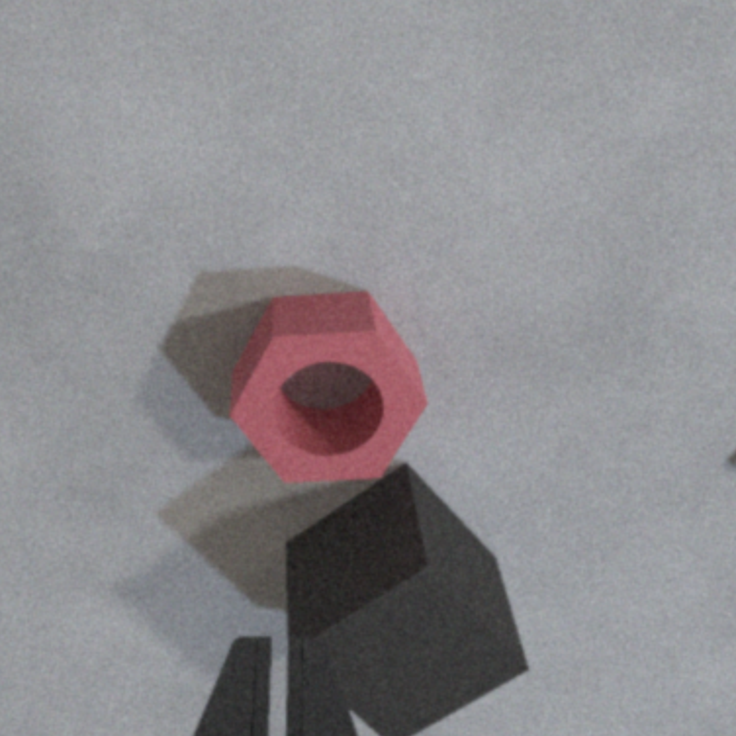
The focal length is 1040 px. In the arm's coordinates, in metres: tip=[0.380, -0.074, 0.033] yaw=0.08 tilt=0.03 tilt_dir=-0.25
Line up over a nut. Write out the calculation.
Nut: pixel (331, 431)
Going straight down, the gripper lands at: (275, 288)
Error right in the picture ≈ 0.013 m
Error up in the picture ≈ -0.032 m
Picture right, in the arm's axes = (cos(yaw), sin(yaw)) = (cos(0.08), sin(0.08)) = (0.997, 0.080)
Picture up, in the arm's axes = (-sin(yaw), cos(yaw)) = (-0.080, 0.997)
Move = error right × picture right + error up × picture up = 0.013 × (0.997, 0.080) + (-0.032) × (-0.080, 0.997) = (0.016, -0.031) m
Target = tip + move = (0.380, -0.074) + (0.016, -0.031) = (0.396, -0.105) m
Length of the move = √(0.016² + (-0.031)²) = 0.035 m
Lined up before the move (within 0.02 m)? 0.035 ≥ 0.02, so no
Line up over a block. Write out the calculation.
Block: pixel (404, 605)
Going straight down, the gripper lands at: (275, 288)
Error right in the picture ≈ 0.028 m
Error up in the picture ≈ -0.059 m
Picture right, in the arm's axes = (cos(yaw), sin(yaw)) = (cos(0.08), sin(0.08)) = (0.997, 0.080)
Picture up, in the arm's axes = (-sin(yaw), cos(yaw)) = (-0.080, 0.997)
Move = error right × picture right + error up × picture up = 0.028 × (0.997, 0.080) + (-0.059) × (-0.080, 0.997) = (0.033, -0.057) m
Target = tip + move = (0.380, -0.074) + (0.033, -0.057) = (0.413, -0.131) m
Length of the move = √(0.033² + (-0.057)²) = 0.066 m
Lined up before the move (within 0.02 m)? 0.066 ≥ 0.02, so no
